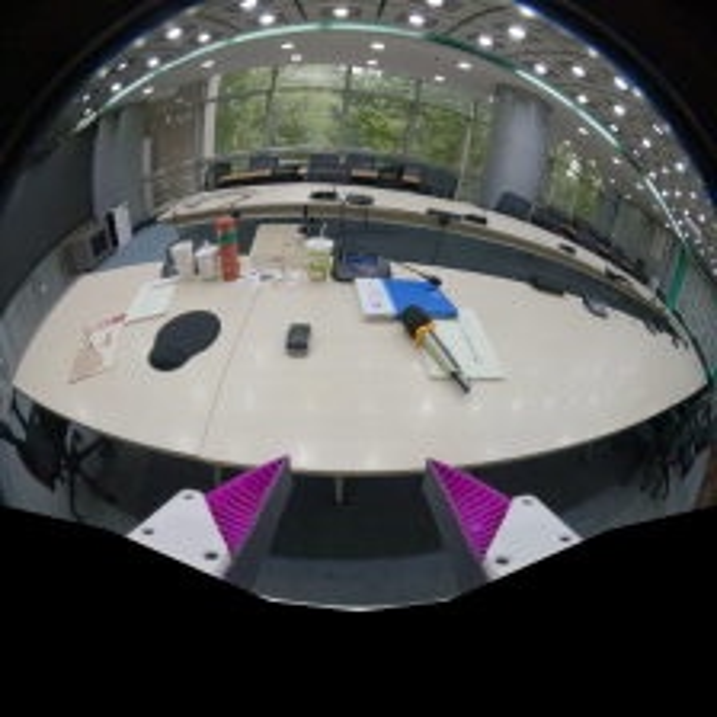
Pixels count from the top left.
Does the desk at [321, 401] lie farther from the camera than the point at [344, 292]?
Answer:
no
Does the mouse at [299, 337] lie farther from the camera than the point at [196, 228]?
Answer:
no
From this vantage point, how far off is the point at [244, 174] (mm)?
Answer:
2992 millimeters.
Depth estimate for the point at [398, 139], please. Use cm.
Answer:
It's roughly 403.4 centimeters from the lens.
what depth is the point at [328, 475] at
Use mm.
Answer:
I'd say 469 millimeters.
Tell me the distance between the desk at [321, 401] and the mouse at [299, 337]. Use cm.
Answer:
I'd say 17.4 centimeters.
